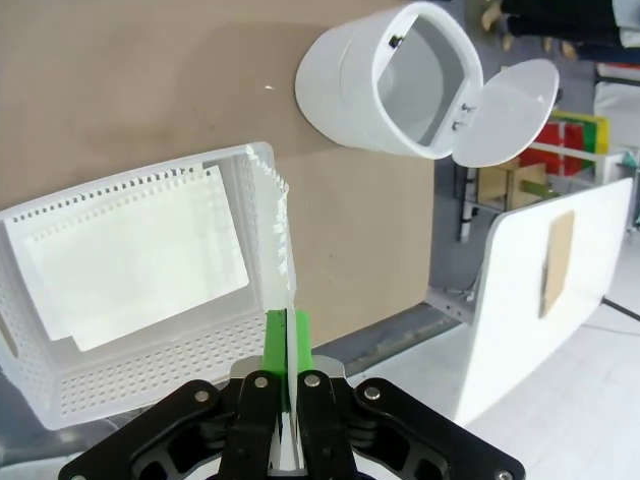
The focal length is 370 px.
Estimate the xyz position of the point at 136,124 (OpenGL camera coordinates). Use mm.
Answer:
(-171, 109, -306)

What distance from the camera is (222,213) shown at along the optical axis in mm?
375

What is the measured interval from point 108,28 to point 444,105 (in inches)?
13.17

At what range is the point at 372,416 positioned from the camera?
9.4cm

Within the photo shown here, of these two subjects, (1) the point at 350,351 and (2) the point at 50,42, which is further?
(1) the point at 350,351

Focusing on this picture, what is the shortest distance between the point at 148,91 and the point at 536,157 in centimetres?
195.1

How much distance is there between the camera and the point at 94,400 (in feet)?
0.973

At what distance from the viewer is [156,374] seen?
0.334 meters

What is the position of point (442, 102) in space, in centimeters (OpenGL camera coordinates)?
(12.4, 14.1, -34.6)

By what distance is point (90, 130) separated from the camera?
28.5cm

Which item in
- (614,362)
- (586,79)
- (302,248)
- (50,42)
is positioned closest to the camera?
(50,42)

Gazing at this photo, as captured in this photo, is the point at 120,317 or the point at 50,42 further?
the point at 120,317

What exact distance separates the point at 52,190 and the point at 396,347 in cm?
195.2

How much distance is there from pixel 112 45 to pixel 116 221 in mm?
169

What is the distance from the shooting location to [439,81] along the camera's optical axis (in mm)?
352

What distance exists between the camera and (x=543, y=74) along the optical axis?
235mm

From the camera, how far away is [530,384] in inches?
64.35

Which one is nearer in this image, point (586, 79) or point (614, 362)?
point (614, 362)

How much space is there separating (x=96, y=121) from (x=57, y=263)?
0.142 m

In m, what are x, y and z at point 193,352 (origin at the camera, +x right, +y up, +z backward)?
(-0.133, -0.117, -0.362)

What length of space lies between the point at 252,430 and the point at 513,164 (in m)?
2.061

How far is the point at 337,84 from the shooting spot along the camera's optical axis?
308 millimetres

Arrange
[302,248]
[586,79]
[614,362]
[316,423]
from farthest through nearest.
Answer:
[586,79], [614,362], [302,248], [316,423]
